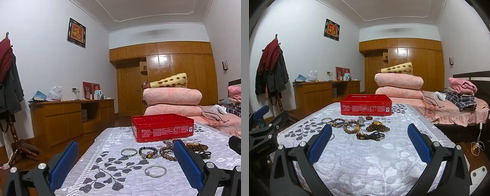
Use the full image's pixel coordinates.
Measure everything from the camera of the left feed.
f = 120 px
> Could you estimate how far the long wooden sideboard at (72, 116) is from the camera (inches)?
~70.2 in
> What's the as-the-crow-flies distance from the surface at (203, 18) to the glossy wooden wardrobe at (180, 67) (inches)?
~87.0 in
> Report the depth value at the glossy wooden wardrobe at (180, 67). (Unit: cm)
~328.0 cm
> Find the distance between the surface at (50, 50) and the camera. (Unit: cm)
~184.6 cm
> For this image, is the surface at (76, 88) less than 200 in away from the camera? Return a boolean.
True
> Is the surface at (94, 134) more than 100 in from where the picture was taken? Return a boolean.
False
